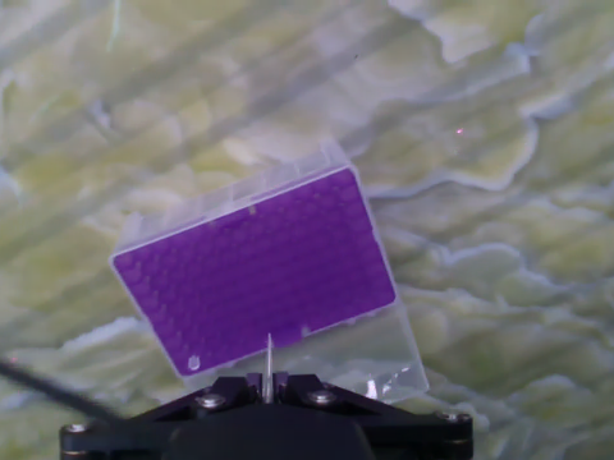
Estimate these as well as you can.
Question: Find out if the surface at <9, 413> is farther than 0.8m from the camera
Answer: No

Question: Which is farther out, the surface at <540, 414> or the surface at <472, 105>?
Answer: The surface at <540, 414>

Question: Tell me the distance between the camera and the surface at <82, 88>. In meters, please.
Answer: Around 0.267m

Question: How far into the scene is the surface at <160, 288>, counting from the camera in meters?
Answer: Around 0.274m

